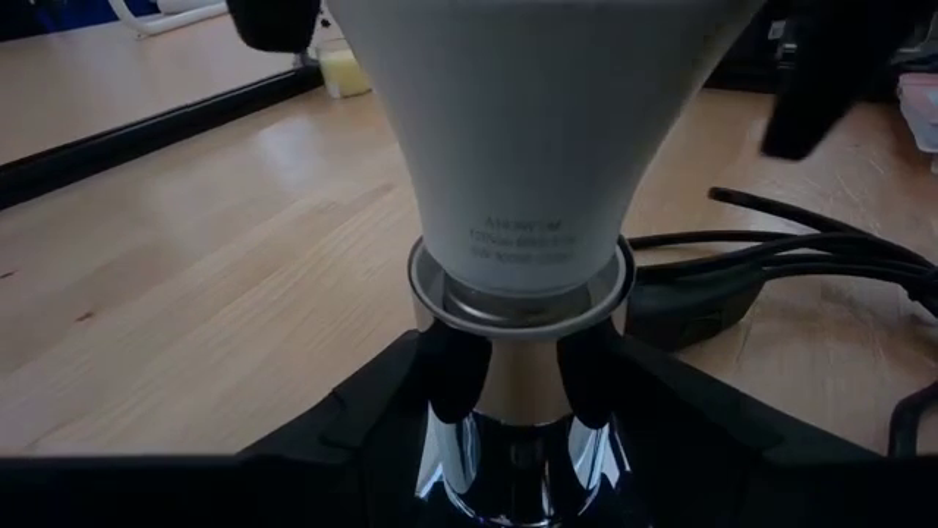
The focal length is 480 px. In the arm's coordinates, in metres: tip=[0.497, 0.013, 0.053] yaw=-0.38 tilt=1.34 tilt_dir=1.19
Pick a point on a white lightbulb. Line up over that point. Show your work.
White lightbulb: pixel (512, 132)
Spot straight below the gripper: (508, 479)
Offset right in the image ~ -0.006 m
Offset up in the image ~ -0.029 m, ignoring height (the point only appears above the landing spot because of the viewpoint)
Image right, in the arm's axes = (cos(yaw), sin(yaw)) = (cos(-0.38), sin(-0.38)) = (0.929, -0.371)
Image up, in the arm's axes = (-sin(yaw), cos(yaw)) = (0.371, 0.929)
Move = offset right * image right + offset up * image up = -0.006 * (0.929, -0.371) + (-0.029) * (0.371, 0.929) = (-0.016, -0.025) m
Goal = tip + move = (0.497, 0.013) + (-0.016, -0.025) = (0.481, -0.012) m
Length of the move = sqrt((-0.016)**2 + (-0.025)**2) = 0.030 m
Lined up before moving (within 0.02 m)? 0.030 >= 0.02, so no
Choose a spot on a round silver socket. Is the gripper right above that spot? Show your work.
Round silver socket: pixel (522, 326)
Spot straight below the gripper: (508, 479)
Offset right in the image ~ -0.002 m
Offset up in the image ~ -0.022 m, ignoring height (the point only appears above the landing spot because of the viewpoint)
Image right, in the arm's axes = (cos(yaw), sin(yaw)) = (cos(-0.38), sin(-0.38)) = (0.929, -0.371)
Image up, in the arm's axes = (-sin(yaw), cos(yaw)) = (0.371, 0.929)
Move = offset right * image right + offset up * image up = -0.002 * (0.929, -0.371) + (-0.022) * (0.371, 0.929) = (-0.010, -0.020) m
Goal = tip + move = (0.497, 0.013) + (-0.010, -0.020) = (0.487, -0.007) m
Length of the move = sqrt((-0.010)**2 + (-0.020)**2) = 0.022 m
Lined up (within 0.02 m)? 0.022 >= 0.02, so no
